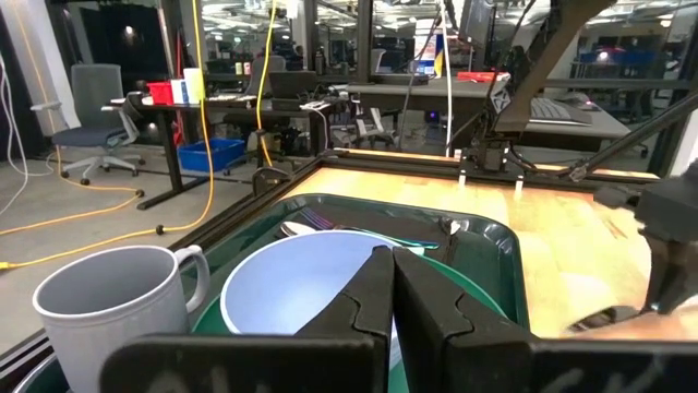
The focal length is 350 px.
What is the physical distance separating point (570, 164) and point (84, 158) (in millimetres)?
3834

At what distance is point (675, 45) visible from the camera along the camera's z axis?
10.194ft

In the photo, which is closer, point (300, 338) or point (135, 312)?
point (300, 338)

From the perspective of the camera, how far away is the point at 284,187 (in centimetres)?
64.1

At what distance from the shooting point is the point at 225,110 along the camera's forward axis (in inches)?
80.72

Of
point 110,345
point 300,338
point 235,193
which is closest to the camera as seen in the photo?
point 300,338

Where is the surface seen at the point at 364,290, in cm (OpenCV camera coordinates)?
(0.3, 1.9, 7.3)

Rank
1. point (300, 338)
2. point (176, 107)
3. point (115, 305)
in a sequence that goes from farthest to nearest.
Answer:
point (176, 107), point (115, 305), point (300, 338)

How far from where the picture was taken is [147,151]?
3611mm

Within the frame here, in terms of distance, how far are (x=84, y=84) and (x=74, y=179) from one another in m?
0.771

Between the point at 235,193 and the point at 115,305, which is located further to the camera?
the point at 235,193

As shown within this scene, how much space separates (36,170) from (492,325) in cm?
409.8

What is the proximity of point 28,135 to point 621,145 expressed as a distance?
4.474 m

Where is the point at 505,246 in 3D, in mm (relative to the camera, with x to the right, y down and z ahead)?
(199, 61, 455)

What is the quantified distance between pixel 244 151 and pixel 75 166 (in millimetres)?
1365

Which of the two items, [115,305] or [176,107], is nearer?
[115,305]

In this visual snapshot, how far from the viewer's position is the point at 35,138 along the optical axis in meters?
3.362

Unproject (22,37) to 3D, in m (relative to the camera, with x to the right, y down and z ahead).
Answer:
(-2.929, -1.435, 3.113)

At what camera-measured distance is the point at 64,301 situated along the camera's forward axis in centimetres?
24.1

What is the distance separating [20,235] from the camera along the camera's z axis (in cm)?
202.8

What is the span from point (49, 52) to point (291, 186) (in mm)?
3962

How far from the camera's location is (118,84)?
9.148ft

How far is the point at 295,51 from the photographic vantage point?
11.375 feet
